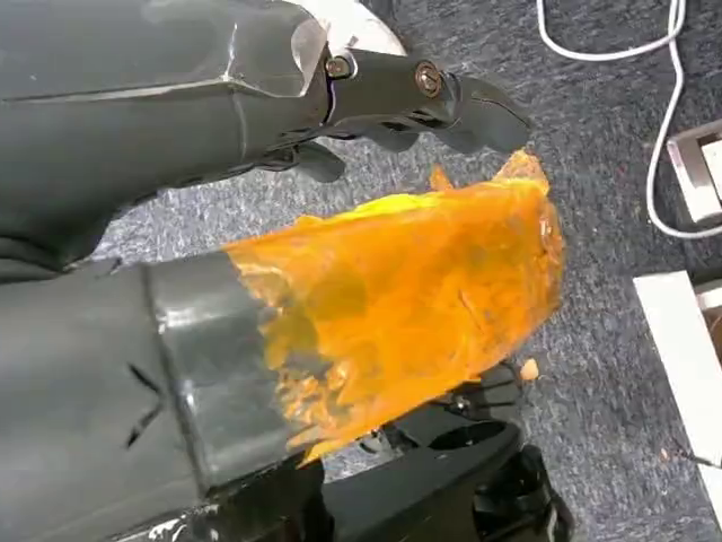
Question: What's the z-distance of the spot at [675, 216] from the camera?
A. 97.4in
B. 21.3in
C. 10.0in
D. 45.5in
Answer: B. 21.3in

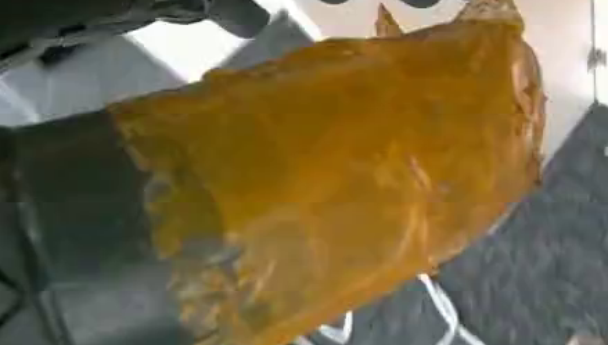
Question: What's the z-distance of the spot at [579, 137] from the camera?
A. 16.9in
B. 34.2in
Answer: B. 34.2in

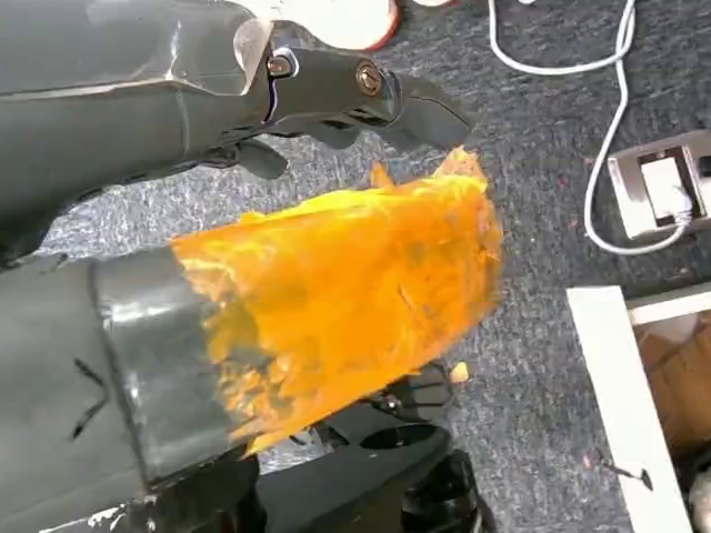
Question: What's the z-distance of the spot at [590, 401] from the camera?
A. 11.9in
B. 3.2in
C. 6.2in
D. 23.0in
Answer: D. 23.0in

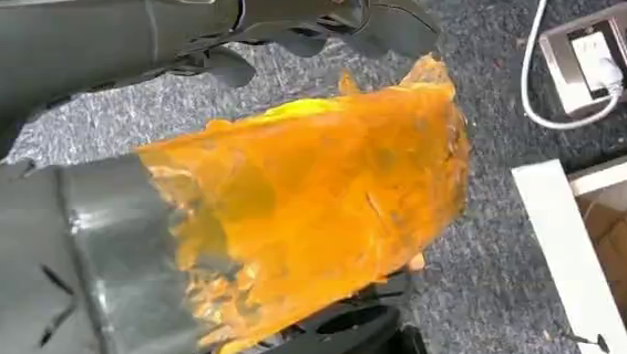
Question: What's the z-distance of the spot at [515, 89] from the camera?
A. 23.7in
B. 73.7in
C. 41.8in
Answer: A. 23.7in

